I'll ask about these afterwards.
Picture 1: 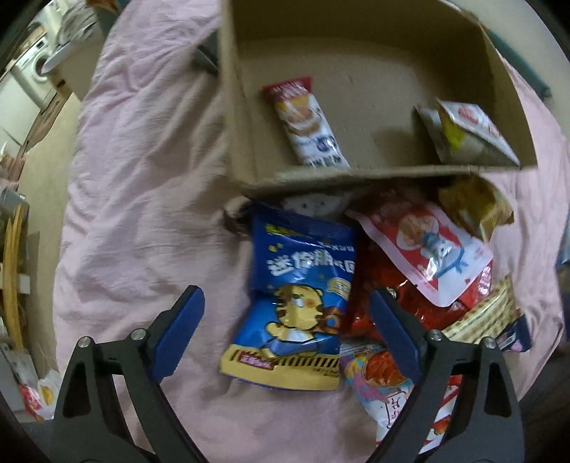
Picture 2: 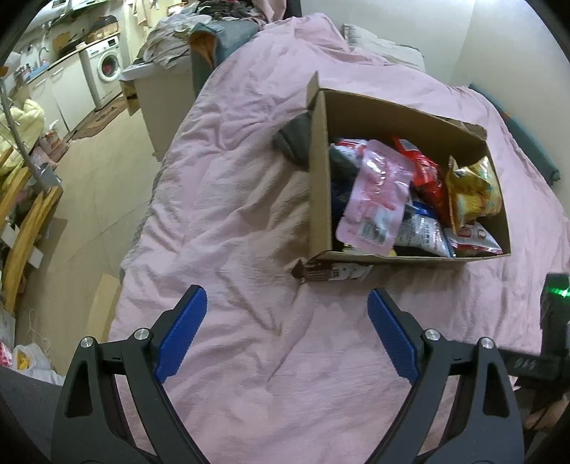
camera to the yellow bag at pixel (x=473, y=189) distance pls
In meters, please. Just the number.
0.186
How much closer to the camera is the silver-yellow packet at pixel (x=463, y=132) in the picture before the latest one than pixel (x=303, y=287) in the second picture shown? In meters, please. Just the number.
0.099
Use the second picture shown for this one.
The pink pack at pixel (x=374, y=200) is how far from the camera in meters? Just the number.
0.198
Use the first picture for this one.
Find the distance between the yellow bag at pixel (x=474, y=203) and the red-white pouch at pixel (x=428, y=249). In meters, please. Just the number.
0.081
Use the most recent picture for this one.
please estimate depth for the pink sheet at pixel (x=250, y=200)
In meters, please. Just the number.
0.284
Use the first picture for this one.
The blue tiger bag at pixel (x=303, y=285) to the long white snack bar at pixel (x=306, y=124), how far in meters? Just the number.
0.120
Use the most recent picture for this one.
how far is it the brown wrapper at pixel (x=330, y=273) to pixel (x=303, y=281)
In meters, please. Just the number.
0.031
